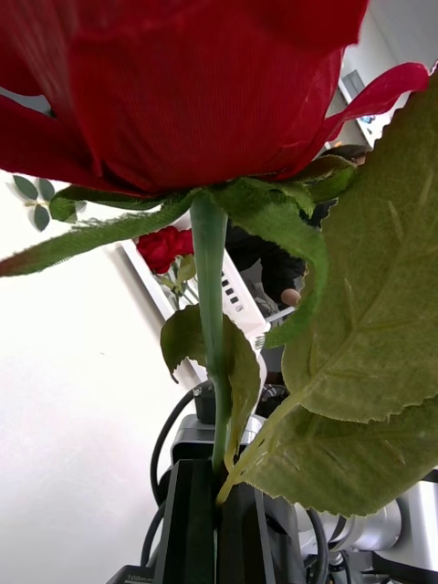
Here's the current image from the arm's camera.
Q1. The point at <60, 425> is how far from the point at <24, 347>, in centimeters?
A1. 10.6 centimeters.

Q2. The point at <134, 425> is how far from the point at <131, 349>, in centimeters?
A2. 12.7 centimeters.

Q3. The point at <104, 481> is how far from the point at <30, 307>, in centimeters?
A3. 24.4 centimeters.

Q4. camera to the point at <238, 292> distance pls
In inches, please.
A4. 36.1 inches.

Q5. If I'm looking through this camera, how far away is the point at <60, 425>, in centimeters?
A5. 43.1 centimeters.

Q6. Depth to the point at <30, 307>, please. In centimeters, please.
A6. 47.1 centimeters.

